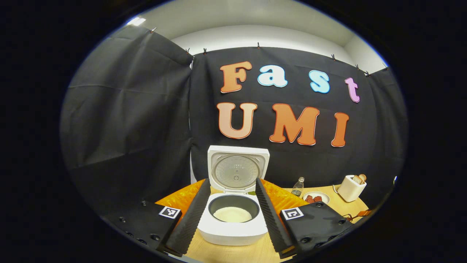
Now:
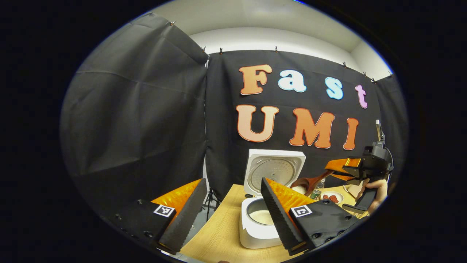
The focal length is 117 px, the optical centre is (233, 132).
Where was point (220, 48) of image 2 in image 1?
[204, 48]
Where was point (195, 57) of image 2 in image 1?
[178, 60]
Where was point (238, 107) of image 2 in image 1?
[218, 105]
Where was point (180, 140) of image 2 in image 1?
[163, 138]
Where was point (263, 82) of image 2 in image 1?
[242, 79]
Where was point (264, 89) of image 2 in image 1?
[243, 86]
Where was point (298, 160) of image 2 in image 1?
[261, 158]
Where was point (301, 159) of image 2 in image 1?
[264, 156]
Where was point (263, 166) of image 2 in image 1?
[224, 162]
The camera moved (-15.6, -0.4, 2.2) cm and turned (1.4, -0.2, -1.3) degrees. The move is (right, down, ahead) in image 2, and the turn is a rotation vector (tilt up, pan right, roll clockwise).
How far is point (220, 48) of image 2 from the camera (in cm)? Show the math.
Same point in image 1: (204, 48)
Lens distortion: too large to triangulate
Depth ≈ 96.8 cm
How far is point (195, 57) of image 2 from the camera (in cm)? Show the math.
Same point in image 1: (178, 60)
Lens distortion: too large to triangulate
Depth ≈ 80.3 cm
